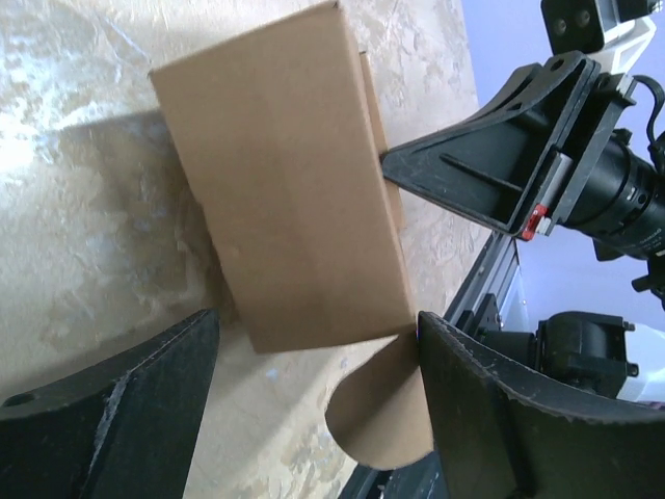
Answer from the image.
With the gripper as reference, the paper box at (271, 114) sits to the left.
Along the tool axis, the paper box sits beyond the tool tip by 0.04 metres.
